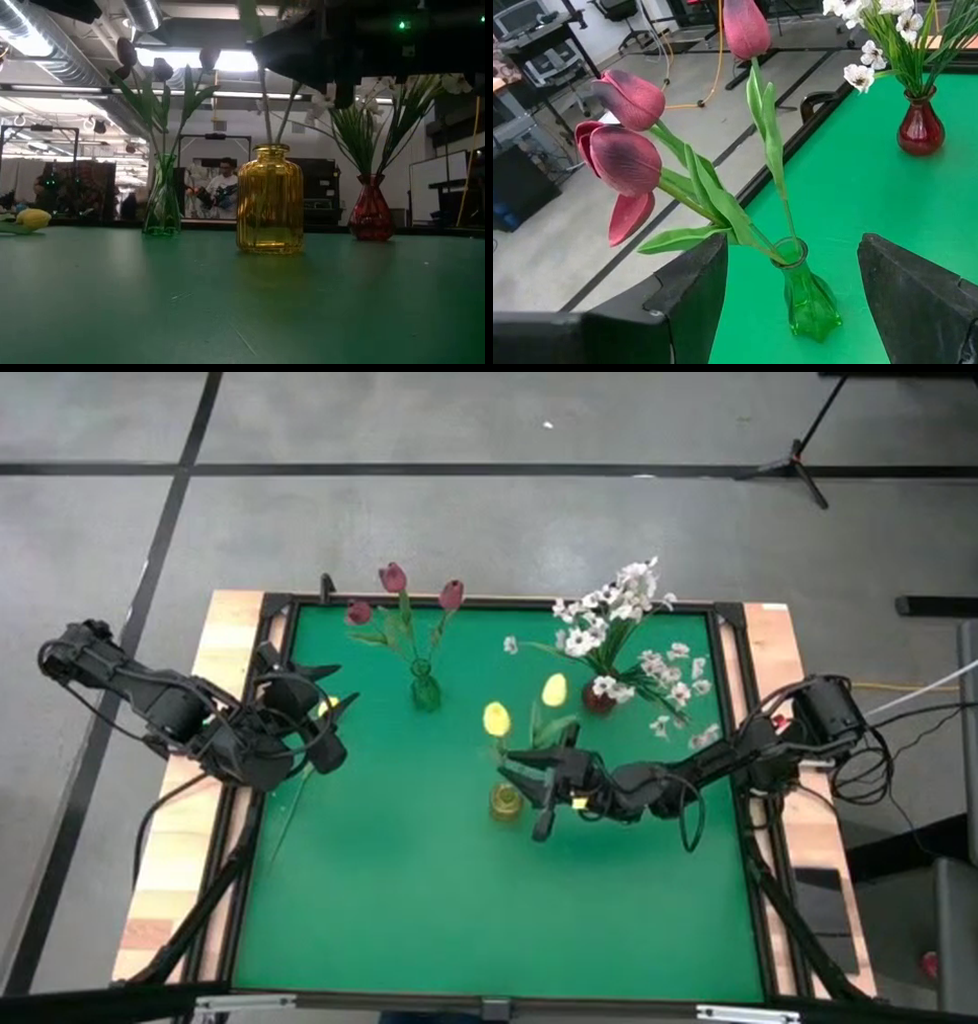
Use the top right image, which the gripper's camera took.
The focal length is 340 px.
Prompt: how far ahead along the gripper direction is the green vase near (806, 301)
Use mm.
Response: 187

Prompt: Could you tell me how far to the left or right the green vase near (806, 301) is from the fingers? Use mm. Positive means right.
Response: 42

